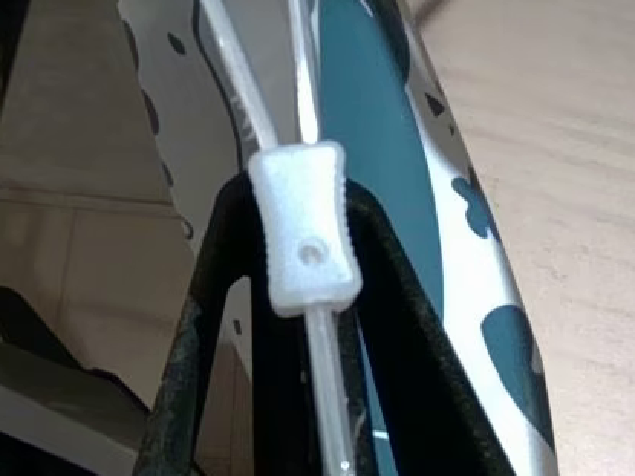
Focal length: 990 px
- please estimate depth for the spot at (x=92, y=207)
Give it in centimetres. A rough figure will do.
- Maybe 102 cm.
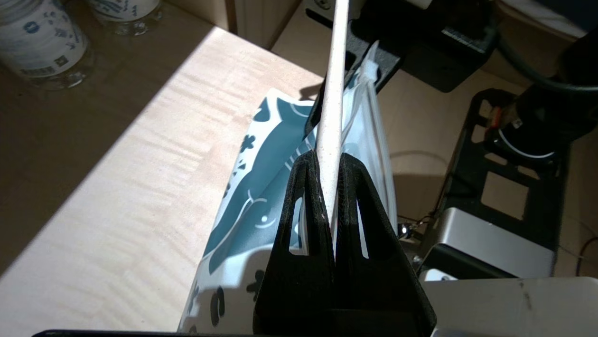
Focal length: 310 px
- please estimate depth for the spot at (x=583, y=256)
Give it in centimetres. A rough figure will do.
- Maybe 110 cm.
